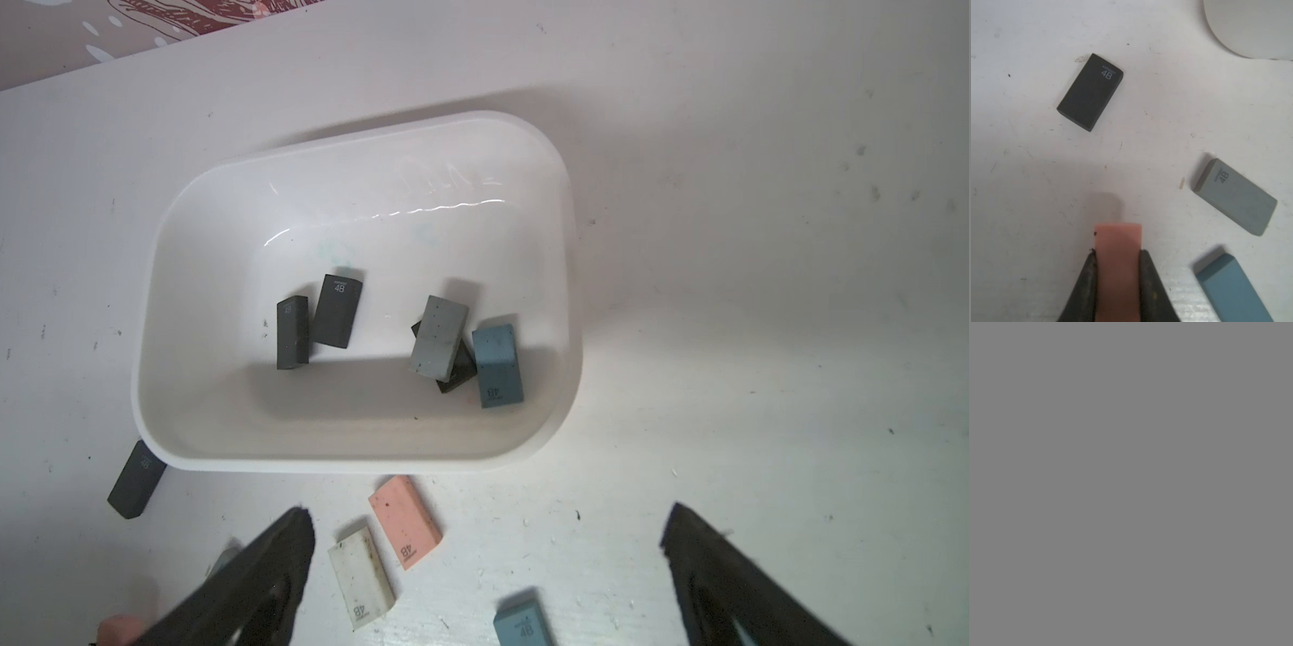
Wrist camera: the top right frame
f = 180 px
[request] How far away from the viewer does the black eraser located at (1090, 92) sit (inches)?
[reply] About 4.6 inches.
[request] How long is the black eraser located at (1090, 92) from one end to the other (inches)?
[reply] About 1.8 inches.
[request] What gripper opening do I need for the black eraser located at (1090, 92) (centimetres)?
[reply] About 2.6 centimetres.
